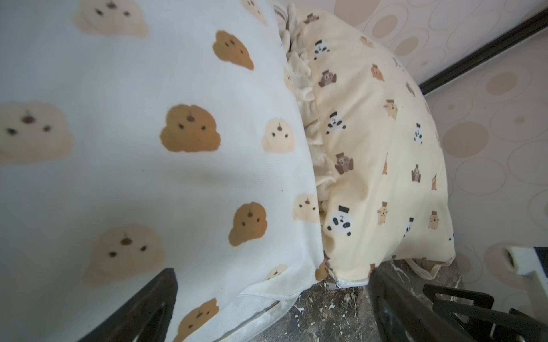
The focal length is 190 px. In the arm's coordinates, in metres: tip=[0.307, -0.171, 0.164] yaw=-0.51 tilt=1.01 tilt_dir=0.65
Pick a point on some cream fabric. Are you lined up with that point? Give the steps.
Cream fabric: pixel (379, 166)
Spot straight below the gripper: (223, 271)
Gap right in the picture ≈ 0.186 m
Gap up in the picture ≈ 0.113 m
Picture right, in the arm's axes = (cos(yaw), sin(yaw)) = (cos(-0.51), sin(-0.51)) = (0.873, -0.488)
Picture up, in the arm's axes = (-sin(yaw), cos(yaw)) = (0.488, 0.873)
Move = gap right · picture right + gap up · picture up = 0.186 · (0.873, -0.488) + 0.113 · (0.488, 0.873) = (0.218, 0.008) m
Goal = tip + move = (0.307, -0.171) + (0.218, 0.008) = (0.525, -0.163) m
Length of the move = √(0.218² + 0.008²) = 0.218 m
Lined up (within 0.02 m)? 0.218 ≥ 0.02, so no
